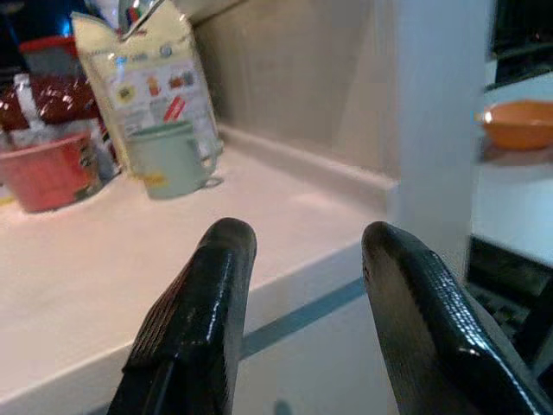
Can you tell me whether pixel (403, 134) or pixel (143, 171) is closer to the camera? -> pixel (403, 134)
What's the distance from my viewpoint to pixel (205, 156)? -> approximately 55 centimetres
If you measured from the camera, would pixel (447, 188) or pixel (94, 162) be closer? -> pixel (447, 188)
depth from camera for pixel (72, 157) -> approximately 45 centimetres
